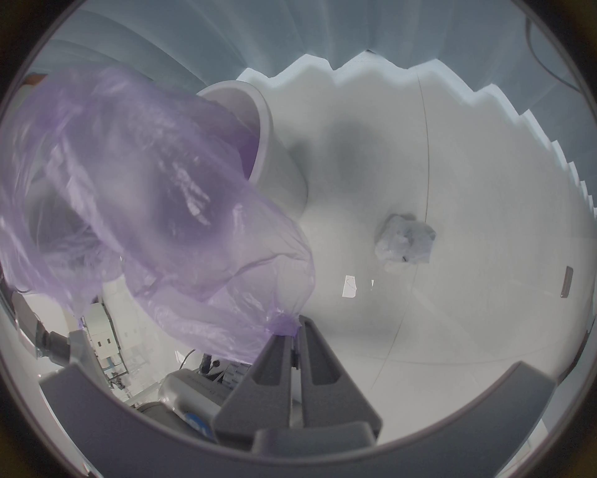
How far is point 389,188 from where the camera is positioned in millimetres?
296

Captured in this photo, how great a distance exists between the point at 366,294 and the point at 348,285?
4.4 centimetres

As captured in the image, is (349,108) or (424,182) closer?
(424,182)

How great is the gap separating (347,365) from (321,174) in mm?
468

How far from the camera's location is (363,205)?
315 millimetres

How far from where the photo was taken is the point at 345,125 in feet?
1.06

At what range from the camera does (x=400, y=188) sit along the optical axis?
0.29 m

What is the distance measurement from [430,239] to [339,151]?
0.881ft

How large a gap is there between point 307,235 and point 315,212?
5.4cm

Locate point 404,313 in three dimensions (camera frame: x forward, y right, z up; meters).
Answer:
(0.285, 0.227, -0.158)

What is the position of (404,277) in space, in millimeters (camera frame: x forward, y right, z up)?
(286, 217, -78)

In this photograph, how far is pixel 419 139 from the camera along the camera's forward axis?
0.27 m

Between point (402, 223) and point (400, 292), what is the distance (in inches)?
5.53

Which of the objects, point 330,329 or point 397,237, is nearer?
point 397,237

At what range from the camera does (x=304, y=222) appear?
359 millimetres

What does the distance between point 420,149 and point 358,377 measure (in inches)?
22.18

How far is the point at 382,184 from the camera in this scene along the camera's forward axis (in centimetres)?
30.1

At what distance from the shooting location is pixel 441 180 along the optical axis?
0.25 m

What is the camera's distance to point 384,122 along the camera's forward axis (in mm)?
295

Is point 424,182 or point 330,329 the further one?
point 330,329

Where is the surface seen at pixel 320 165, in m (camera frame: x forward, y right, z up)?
(0.347, 0.051, 0.169)
